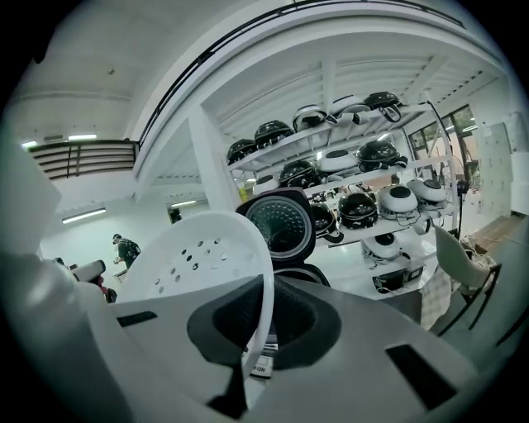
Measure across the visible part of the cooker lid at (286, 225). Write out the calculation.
Actual span ~ 27.4 cm
Endpoints: (263, 192), (309, 256)
Span in pixels = sqrt((309 - 263)**2 + (256 - 192)**2) = 79 px
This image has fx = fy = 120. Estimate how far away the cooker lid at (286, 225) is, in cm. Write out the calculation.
Depth = focal length * actual span / span in pixels = 120 * 27.4 / 79 = 41.6 cm
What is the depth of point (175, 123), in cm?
113.4
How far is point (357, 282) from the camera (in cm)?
126.6
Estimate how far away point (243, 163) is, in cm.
105.0
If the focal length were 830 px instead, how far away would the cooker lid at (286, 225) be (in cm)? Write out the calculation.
Depth = focal length * actual span / span in pixels = 830 * 27.4 / 79 = 287.9 cm
